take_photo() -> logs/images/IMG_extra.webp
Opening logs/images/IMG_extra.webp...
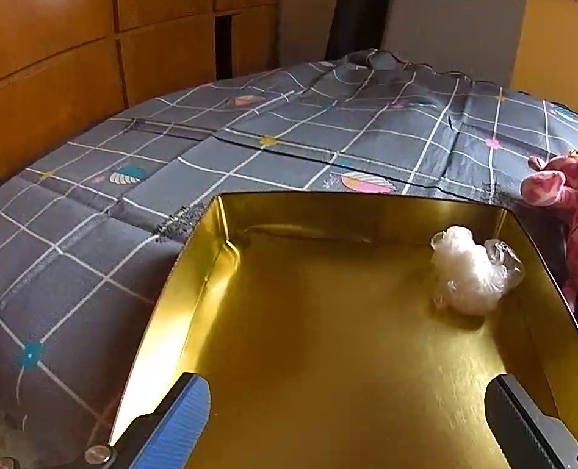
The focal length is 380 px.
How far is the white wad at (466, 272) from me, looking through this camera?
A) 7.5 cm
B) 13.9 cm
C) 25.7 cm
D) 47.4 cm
C)
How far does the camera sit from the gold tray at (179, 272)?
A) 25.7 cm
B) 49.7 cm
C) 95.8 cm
A)
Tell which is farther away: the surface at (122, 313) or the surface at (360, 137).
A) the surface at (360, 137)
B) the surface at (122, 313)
A)
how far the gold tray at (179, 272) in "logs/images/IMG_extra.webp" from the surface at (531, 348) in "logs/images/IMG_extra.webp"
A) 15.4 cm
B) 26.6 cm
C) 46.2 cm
B)
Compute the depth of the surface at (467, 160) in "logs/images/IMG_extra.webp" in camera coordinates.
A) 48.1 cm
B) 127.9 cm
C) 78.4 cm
A)
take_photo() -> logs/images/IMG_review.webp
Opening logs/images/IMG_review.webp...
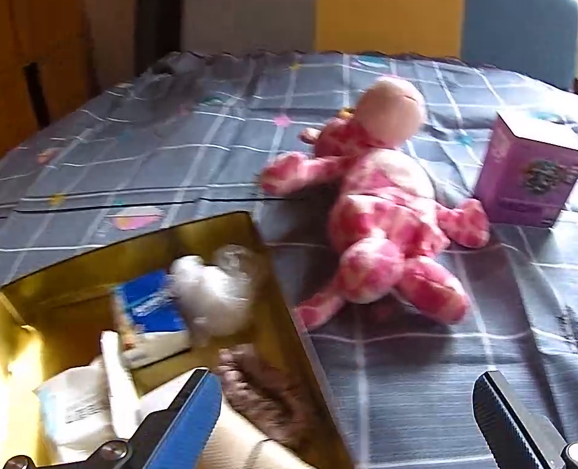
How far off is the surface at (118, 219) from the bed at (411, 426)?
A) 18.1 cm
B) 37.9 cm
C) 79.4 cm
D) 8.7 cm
B)
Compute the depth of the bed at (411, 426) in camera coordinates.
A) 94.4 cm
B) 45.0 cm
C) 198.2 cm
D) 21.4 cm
D)
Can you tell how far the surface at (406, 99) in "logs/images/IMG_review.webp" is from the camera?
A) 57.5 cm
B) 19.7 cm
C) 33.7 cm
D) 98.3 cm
C)
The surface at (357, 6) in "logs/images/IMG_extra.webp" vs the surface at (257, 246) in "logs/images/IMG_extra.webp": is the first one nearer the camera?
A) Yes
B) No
B)
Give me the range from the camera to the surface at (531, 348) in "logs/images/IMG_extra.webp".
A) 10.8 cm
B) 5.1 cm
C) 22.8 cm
C)
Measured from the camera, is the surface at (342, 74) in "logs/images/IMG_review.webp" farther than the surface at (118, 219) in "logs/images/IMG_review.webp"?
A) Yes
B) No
A)
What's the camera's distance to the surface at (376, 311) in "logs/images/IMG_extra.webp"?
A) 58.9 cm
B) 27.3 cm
B)
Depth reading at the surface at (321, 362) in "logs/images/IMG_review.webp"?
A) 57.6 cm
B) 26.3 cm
B)
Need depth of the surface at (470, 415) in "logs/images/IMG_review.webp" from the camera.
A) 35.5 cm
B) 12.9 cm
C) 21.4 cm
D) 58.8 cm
C)
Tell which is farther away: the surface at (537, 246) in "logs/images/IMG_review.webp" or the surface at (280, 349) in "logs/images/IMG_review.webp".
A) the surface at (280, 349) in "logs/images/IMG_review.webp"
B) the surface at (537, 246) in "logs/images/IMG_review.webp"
B)
